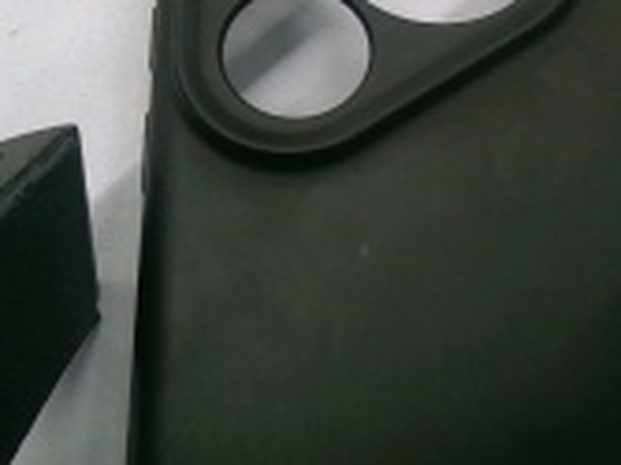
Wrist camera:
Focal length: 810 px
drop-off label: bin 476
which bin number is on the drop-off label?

bin 476

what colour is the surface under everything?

light grey or off-white

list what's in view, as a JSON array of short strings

["black phone case", "dark angular object at left edge", "pale surface"]

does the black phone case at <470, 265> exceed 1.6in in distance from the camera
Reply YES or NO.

YES

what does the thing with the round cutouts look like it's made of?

matte plastic or rubber

